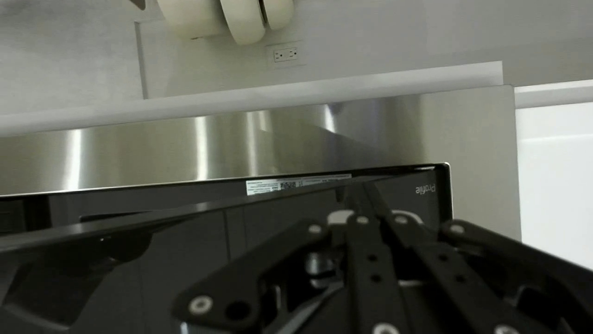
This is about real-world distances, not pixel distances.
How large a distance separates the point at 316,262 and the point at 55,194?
16.75 inches

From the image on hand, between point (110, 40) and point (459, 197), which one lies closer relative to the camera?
point (459, 197)

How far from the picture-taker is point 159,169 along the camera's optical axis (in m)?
0.397

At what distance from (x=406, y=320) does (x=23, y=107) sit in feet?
4.569

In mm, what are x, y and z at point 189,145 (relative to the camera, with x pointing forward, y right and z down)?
(389, -126, -25)

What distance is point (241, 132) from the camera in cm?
37.9

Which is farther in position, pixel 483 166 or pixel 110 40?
pixel 110 40

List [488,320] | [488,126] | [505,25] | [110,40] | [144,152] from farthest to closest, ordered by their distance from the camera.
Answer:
[110,40]
[505,25]
[144,152]
[488,126]
[488,320]

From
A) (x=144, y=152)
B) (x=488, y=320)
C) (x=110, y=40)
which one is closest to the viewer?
(x=488, y=320)

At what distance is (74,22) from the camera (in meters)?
1.033

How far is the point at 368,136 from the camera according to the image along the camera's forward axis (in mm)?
361

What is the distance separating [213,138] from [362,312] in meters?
0.335

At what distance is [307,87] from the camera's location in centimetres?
38.2

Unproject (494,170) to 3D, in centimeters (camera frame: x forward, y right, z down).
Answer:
(34.4, 19.7, 0.3)

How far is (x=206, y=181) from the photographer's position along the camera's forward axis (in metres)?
0.390

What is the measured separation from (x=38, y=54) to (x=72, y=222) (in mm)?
939

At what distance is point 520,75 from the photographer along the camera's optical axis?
90.5cm

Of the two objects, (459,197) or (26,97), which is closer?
(459,197)

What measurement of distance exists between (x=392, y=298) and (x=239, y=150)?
0.319 m

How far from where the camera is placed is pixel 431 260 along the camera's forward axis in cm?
9.6

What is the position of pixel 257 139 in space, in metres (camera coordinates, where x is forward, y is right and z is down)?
(0.377, -0.046, -0.031)

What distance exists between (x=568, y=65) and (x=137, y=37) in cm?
120.1

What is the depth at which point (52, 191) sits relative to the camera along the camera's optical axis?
0.417 m
